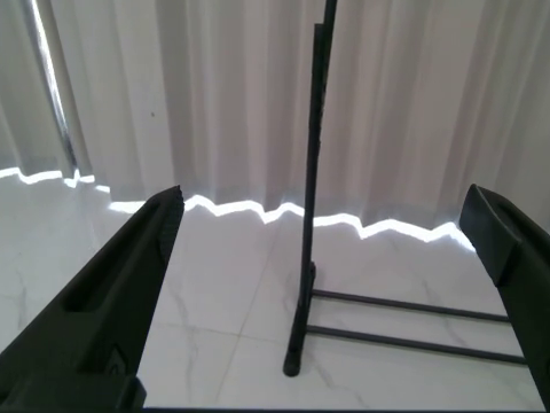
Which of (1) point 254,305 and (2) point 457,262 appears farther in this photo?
(2) point 457,262

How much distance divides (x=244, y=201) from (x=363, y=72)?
615mm

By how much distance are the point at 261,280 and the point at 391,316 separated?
401 mm

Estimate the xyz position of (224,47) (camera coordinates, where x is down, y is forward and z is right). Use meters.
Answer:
(-0.499, 1.180, -0.158)

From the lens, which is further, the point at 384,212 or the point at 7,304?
the point at 384,212

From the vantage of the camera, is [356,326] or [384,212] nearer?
[356,326]

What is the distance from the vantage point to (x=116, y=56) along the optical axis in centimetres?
124.7

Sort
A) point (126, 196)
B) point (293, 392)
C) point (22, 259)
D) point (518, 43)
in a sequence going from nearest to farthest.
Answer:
1. point (293, 392)
2. point (518, 43)
3. point (22, 259)
4. point (126, 196)

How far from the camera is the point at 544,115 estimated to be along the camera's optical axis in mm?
1079

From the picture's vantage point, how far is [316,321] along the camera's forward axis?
3.410 ft

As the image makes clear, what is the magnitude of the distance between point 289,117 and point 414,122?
0.41m

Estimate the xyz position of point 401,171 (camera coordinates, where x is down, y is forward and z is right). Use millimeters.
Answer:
(-120, 1259, 436)

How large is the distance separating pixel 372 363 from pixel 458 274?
480 mm

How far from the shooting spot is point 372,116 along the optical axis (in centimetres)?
118.6

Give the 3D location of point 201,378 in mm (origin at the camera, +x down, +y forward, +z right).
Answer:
(408, 891, -174)

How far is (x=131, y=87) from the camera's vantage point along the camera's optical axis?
127.4 centimetres

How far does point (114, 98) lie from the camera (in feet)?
4.33

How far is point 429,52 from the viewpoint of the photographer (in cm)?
108.1

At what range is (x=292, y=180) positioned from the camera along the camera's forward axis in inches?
54.39

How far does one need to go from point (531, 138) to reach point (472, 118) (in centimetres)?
19.0

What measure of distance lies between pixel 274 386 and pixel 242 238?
1.884 ft

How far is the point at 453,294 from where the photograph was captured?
44.36 inches

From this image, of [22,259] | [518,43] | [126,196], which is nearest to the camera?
[518,43]
